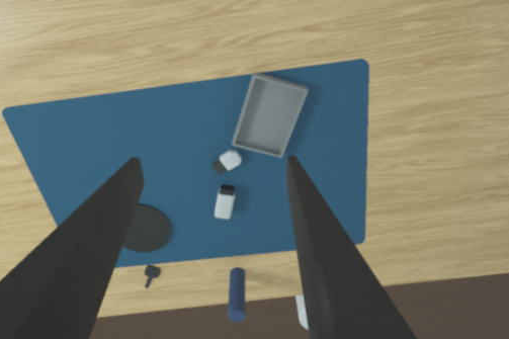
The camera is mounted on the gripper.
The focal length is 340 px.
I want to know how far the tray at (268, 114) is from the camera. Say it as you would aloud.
Forty-four centimetres
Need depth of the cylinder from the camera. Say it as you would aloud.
Fifty-two centimetres
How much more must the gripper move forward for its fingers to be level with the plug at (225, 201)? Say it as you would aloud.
Twenty-four centimetres
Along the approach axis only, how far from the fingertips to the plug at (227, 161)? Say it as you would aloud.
Twenty-five centimetres
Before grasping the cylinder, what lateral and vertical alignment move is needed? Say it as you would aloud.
One centimetre right; thirty-seven centimetres down
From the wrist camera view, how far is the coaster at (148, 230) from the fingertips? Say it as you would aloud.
Forty-one centimetres
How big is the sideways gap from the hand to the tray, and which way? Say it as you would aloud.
Five centimetres right
